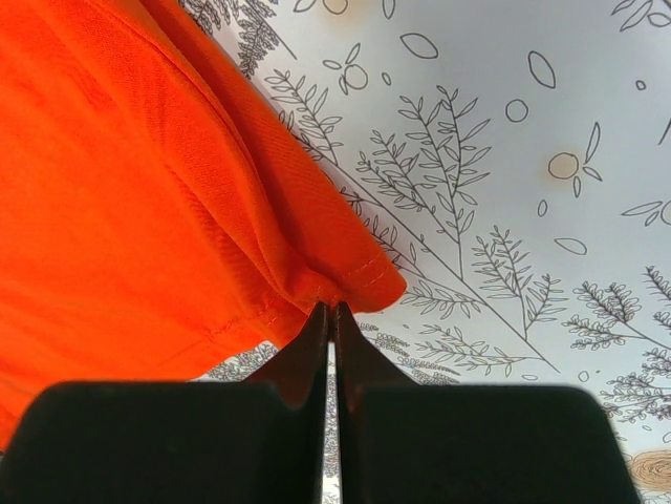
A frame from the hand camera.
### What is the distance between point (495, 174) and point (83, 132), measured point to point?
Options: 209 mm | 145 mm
145 mm

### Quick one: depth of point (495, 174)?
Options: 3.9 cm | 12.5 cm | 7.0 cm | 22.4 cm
12.5 cm

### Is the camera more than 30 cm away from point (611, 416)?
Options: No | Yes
No

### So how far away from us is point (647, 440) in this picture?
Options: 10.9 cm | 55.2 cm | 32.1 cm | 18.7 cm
18.7 cm

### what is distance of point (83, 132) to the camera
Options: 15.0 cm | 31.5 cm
15.0 cm

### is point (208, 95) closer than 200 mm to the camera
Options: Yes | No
Yes

